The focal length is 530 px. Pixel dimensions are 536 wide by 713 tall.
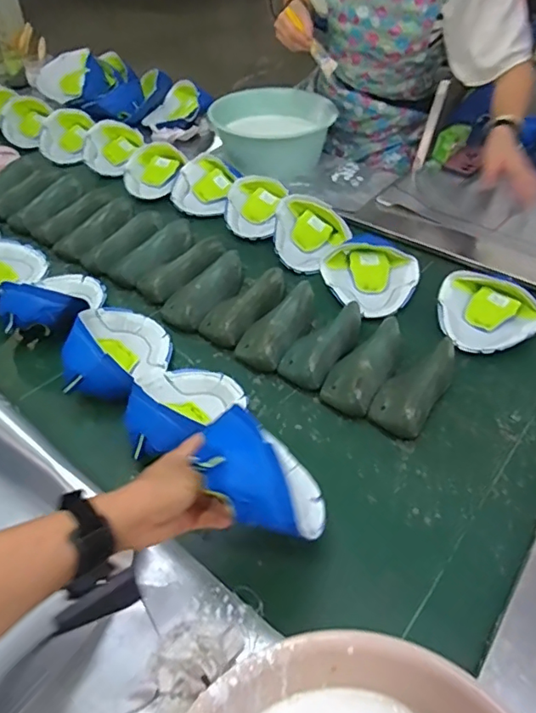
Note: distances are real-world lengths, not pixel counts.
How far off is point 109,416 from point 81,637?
31.8 cm

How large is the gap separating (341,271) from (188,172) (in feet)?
1.629

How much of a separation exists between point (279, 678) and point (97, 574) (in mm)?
170

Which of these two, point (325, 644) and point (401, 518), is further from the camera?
point (401, 518)

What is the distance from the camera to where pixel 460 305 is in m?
0.934

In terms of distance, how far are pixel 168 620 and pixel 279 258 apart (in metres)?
0.698

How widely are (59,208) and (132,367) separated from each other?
561 mm

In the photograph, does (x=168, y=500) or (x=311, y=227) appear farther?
(x=311, y=227)

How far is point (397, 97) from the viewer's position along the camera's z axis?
1334 mm

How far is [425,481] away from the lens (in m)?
0.710

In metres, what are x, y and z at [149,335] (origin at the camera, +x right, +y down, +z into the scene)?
(-0.200, -0.035, 0.883)

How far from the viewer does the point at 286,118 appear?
1356 millimetres

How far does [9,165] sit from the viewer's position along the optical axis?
4.179 feet

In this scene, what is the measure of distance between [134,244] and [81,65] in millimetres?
940

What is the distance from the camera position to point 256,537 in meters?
0.651

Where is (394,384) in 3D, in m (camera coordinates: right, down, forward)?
(0.190, 0.043, 0.792)

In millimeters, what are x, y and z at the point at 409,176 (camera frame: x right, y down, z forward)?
(338, -433, 1255)

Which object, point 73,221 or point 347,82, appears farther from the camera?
point 347,82

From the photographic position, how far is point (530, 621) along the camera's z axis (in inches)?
21.81

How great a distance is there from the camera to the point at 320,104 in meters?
1.344

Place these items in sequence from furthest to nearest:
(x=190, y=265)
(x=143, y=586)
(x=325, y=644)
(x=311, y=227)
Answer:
1. (x=311, y=227)
2. (x=190, y=265)
3. (x=143, y=586)
4. (x=325, y=644)

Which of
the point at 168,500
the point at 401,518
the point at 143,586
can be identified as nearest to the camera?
the point at 168,500

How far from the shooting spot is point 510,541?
634 millimetres
